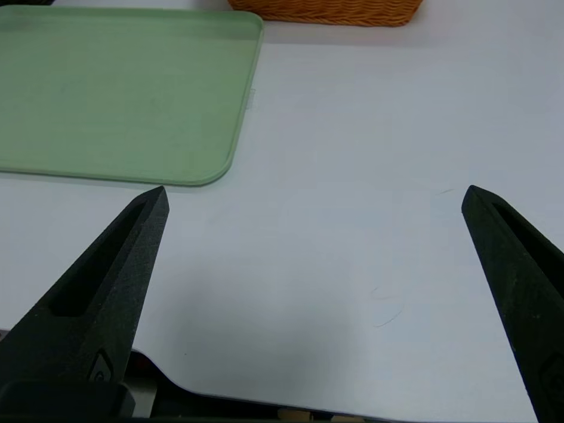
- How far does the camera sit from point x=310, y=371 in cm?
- 27.1 centimetres
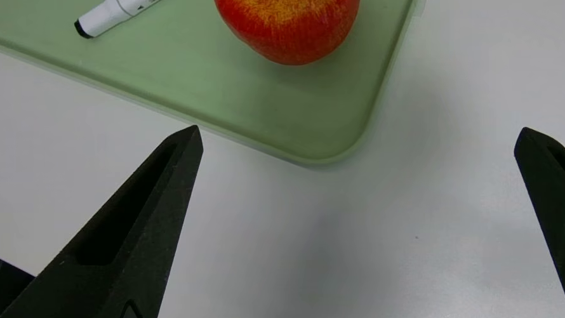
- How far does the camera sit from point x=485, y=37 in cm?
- 23.6 centimetres
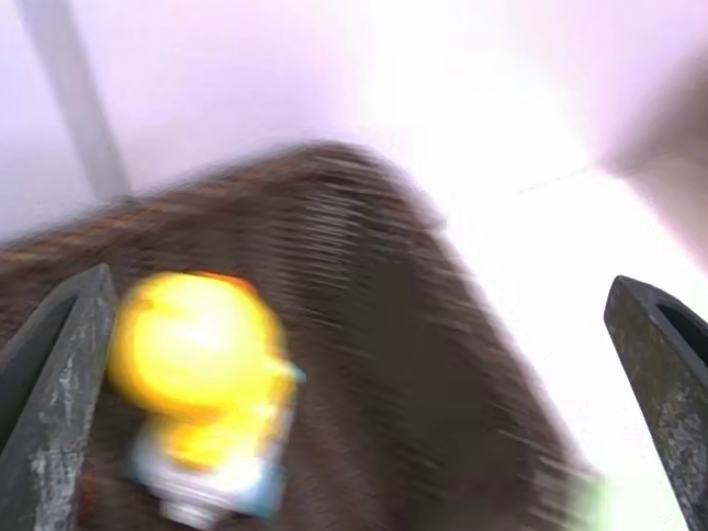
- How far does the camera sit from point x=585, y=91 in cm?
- 40.8 centimetres
